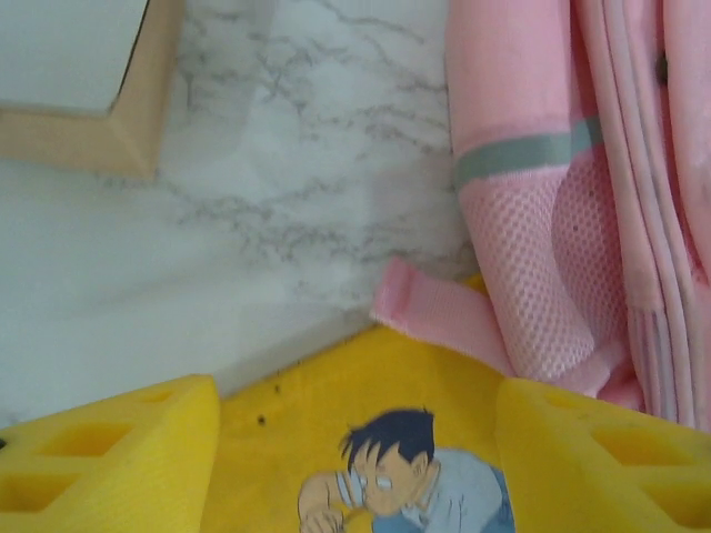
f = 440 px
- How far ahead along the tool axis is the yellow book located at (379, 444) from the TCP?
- 0.035 m.
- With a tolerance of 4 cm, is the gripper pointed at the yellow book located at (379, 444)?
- No.
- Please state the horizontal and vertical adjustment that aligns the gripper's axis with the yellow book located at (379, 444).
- Right 0.007 m, down 0.060 m.
